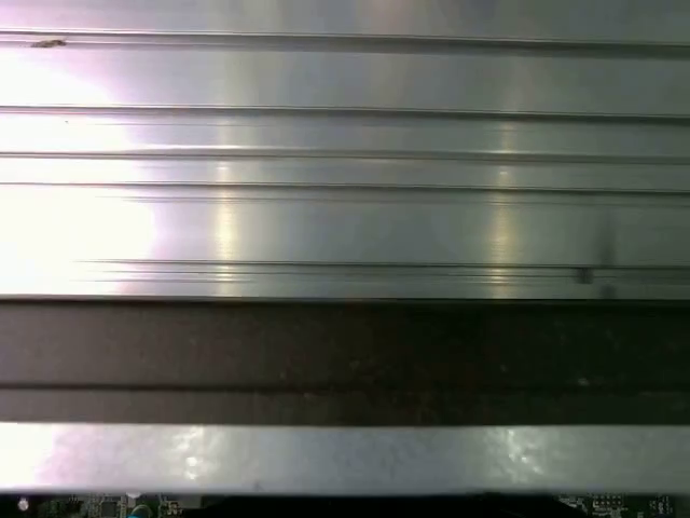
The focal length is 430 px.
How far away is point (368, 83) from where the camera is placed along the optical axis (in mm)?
224

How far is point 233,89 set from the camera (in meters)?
0.223

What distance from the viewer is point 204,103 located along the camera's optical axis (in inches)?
8.75

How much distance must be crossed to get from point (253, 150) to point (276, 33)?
64mm

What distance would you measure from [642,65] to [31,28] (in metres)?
0.319

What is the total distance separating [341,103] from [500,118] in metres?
0.085

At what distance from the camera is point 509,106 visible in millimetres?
224

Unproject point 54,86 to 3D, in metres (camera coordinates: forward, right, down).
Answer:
(0.219, -0.151, -0.093)

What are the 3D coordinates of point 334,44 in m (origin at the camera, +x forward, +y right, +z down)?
(0.225, -0.005, -0.117)

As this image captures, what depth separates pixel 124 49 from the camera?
22.3 cm

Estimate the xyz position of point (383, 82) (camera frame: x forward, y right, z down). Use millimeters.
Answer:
(224, 20, -96)

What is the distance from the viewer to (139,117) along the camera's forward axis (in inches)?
8.71

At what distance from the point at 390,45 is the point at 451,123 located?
0.053 metres

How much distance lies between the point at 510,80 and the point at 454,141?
1.79 inches

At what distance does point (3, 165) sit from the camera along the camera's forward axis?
213mm

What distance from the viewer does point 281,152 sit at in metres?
0.221

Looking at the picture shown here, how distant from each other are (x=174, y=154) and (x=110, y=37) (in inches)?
2.85

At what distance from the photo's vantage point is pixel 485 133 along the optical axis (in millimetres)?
223
